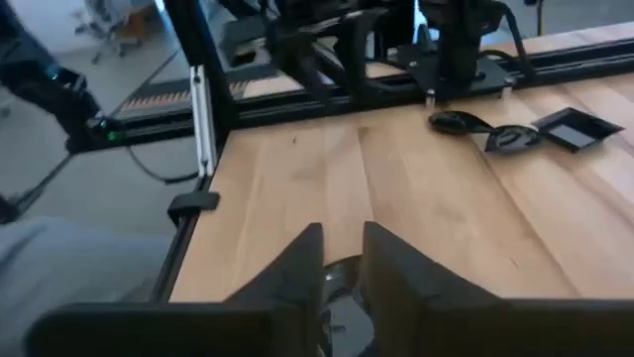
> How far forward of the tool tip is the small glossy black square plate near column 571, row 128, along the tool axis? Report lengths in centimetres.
27.0 centimetres
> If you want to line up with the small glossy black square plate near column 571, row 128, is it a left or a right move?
right
